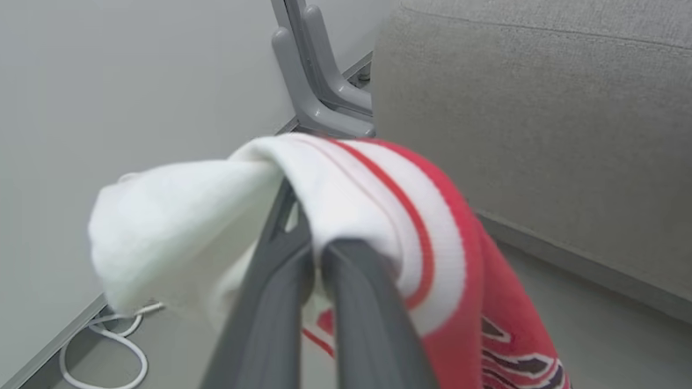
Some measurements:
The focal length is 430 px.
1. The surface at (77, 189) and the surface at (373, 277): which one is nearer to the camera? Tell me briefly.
the surface at (373, 277)
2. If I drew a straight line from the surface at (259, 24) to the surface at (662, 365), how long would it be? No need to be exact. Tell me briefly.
26 inches
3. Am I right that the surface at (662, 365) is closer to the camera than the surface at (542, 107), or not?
No
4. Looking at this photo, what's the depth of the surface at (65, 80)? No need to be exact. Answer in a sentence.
It's roughly 18 inches from the lens.
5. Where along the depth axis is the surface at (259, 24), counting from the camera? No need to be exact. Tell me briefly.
Maybe 25 inches.
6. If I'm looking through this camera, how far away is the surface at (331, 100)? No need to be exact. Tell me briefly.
Estimated at 32 inches.
